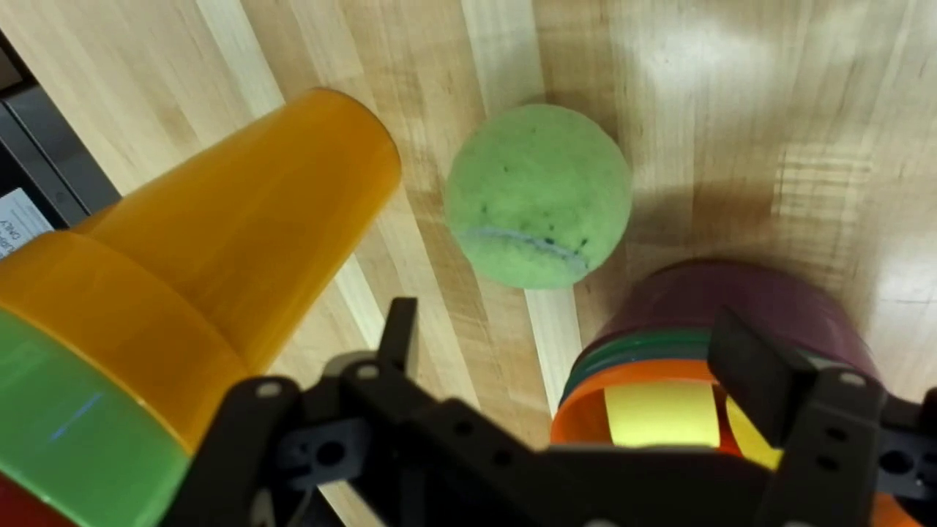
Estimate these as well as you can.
Query: I need the width of the green ball. Use cm.
Result: Roughly 6.0 cm
Query: From this vantage point, how far off is the yellow block located at x=662, y=412 (cm)?
Result: Roughly 18.8 cm
